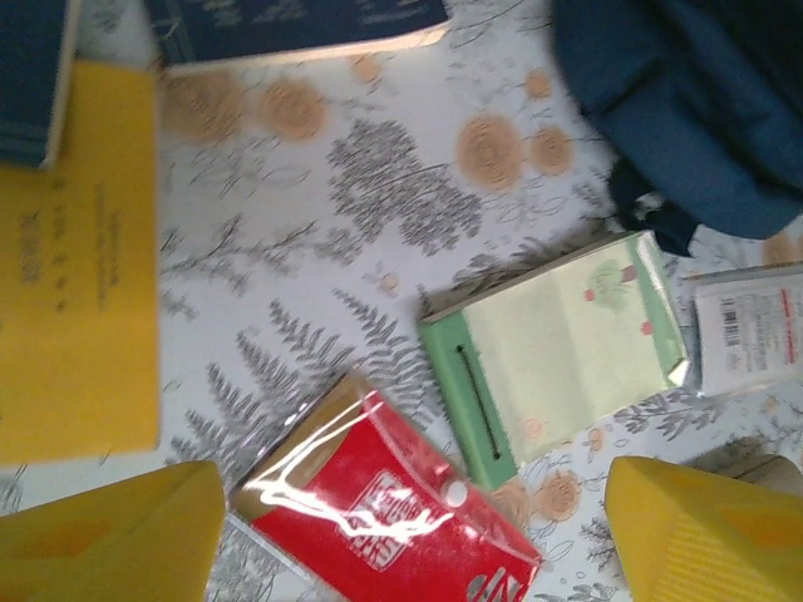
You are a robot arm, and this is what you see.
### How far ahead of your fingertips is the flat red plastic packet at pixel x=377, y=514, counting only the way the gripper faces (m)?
Estimated 0.091 metres.

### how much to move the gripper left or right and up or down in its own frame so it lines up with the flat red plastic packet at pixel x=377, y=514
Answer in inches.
To line the gripper up with the flat red plastic packet at pixel x=377, y=514 in its own frame, it should move 0.6 inches left and 4.6 inches down.

